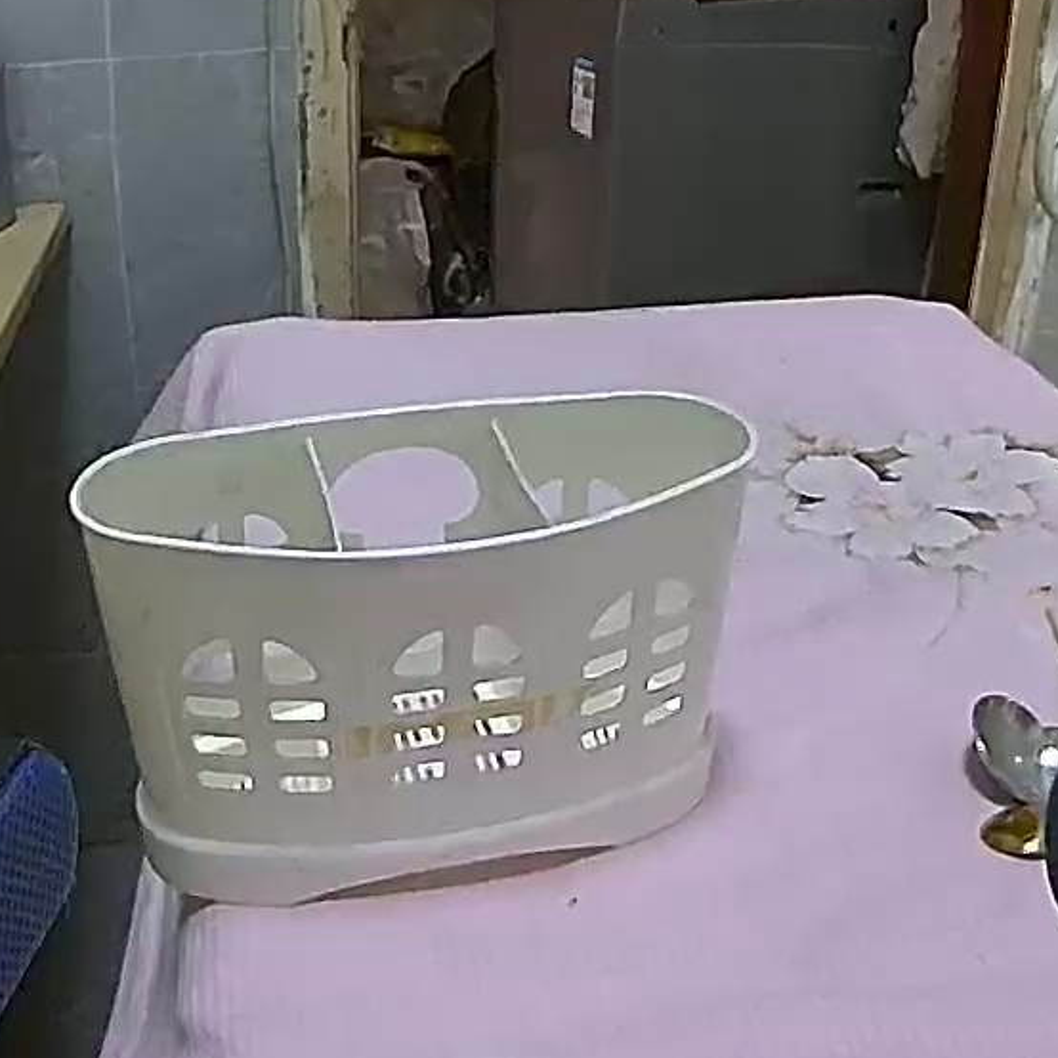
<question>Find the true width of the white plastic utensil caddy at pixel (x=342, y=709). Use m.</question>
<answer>0.171 m</answer>
